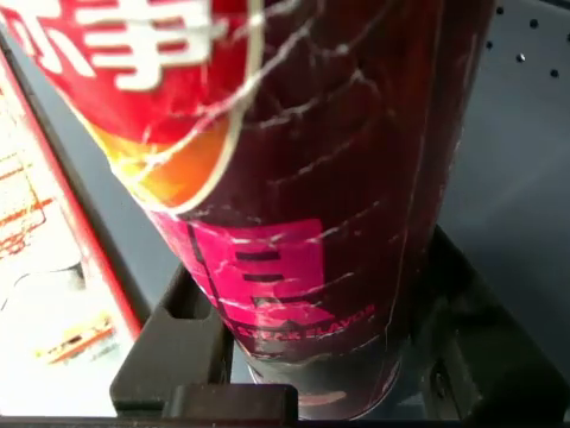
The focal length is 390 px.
Query: Find the distance between the spot at (461, 234) and the camera. Measure in cm. Leave out the unit.
Result: 23.1
Query: Say which is more distant from the camera: the spot at (59, 130) or the spot at (477, 148).
Result: spot at (59, 130)
Query: Compute the depth of the spot at (510, 31) in camera coordinates. Measure in cm. Leave out the unit.
Result: 26.7
Query: From the spot at (477, 148), how far is the spot at (567, 140) in cm? Leave out the unit.
Result: 5.6
Query: Which object has the greater depth, the spot at (530, 228) or the spot at (505, 94)?
Result: spot at (505, 94)
Query: i need the depth for the spot at (567, 140)
Measure in cm. Leave out the unit.
Result: 25.5
Query: Distance, the spot at (510, 31) to the spot at (505, 94) in cm? Leave out the unit.
Result: 4.3
